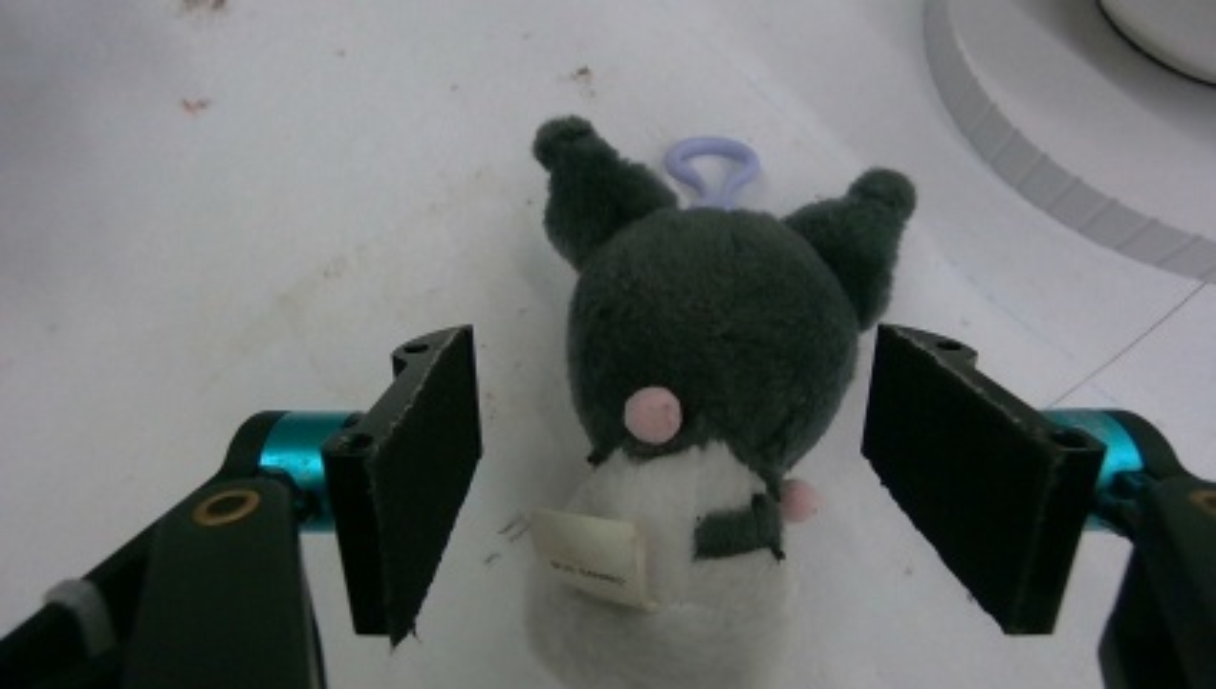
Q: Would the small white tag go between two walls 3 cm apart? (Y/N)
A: Y
